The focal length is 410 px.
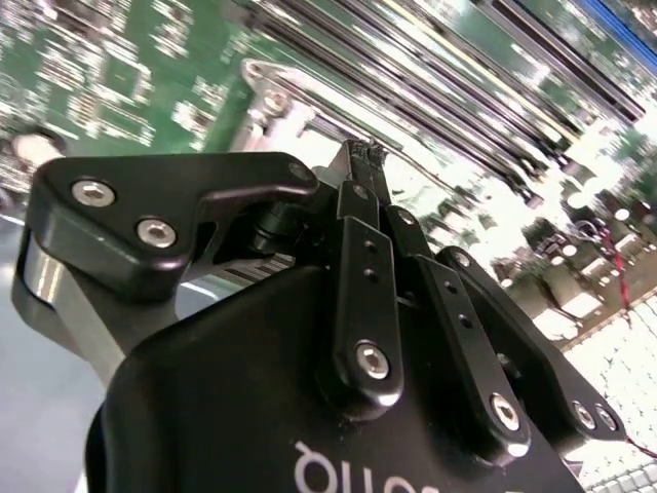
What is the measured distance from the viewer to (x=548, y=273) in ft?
0.758

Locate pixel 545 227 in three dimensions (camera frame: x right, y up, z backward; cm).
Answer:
(11.5, 0.9, -21.3)

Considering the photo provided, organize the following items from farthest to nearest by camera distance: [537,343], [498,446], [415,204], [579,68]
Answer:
1. [415,204]
2. [579,68]
3. [537,343]
4. [498,446]

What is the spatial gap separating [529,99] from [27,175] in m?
0.229

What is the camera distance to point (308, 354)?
0.072 m

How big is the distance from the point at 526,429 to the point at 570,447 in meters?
0.023

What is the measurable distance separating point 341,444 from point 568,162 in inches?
6.42

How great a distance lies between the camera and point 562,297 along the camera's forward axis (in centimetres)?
21.8

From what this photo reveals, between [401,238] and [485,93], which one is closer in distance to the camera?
[401,238]

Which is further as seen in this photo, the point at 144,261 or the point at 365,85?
the point at 365,85

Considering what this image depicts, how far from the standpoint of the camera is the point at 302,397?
0.065 metres

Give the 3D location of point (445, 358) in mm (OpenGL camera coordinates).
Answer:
(24, -23, -83)

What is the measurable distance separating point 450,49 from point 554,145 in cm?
6.5

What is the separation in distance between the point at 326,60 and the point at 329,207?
71mm

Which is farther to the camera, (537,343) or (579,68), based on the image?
(579,68)

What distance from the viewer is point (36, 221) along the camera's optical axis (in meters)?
0.071

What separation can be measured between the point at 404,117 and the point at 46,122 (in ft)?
0.505

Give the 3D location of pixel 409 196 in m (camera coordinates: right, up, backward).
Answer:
(0.040, 0.024, -0.199)

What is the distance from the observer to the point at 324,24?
14.9cm

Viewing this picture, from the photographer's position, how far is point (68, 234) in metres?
0.069

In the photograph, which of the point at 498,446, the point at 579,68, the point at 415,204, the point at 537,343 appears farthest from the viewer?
the point at 415,204

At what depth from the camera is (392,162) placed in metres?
0.183

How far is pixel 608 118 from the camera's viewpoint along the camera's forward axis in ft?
0.573
